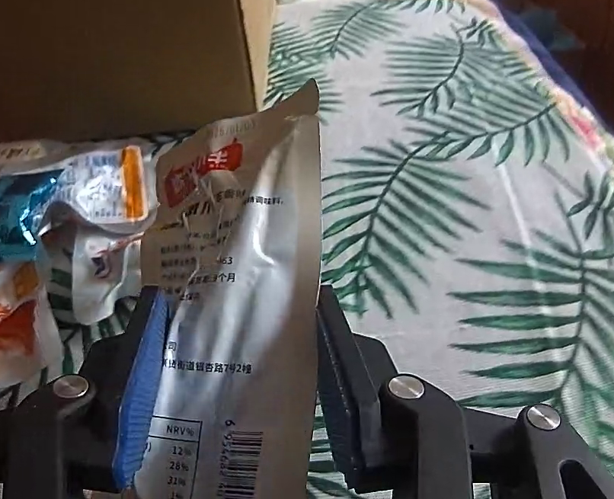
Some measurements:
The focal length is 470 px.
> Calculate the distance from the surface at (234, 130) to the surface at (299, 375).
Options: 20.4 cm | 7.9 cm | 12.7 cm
7.9 cm
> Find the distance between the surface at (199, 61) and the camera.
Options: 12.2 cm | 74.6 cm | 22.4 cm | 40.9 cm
22.4 cm
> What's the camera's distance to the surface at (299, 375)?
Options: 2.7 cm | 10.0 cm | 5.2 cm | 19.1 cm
10.0 cm
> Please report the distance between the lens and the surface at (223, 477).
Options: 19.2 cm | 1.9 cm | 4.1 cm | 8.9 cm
8.9 cm
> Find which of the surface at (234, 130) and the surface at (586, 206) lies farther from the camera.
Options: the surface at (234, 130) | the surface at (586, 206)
the surface at (586, 206)
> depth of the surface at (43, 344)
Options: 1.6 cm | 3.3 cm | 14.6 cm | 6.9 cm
14.6 cm
